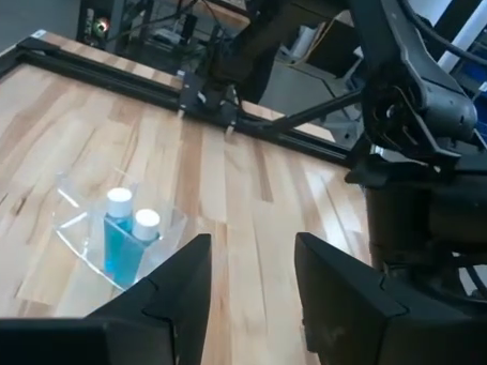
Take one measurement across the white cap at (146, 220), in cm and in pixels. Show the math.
Real size ≈ 3.0 cm
Endpoints: (143, 240), (148, 209)
Size in pixels = √((148 − 143)² + (240 − 209)²) = 31 px
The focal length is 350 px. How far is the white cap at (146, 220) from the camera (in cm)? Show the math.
Distance = focal length × real size / size in pixels = 350 × 3.0 / 31 = 33.9 cm
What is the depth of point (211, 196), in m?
0.54
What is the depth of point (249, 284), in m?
0.43
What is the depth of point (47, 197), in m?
0.42
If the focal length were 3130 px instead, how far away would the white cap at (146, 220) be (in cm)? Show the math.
Distance = focal length × real size / size in pixels = 3130 × 3.0 / 31 = 302.9 cm
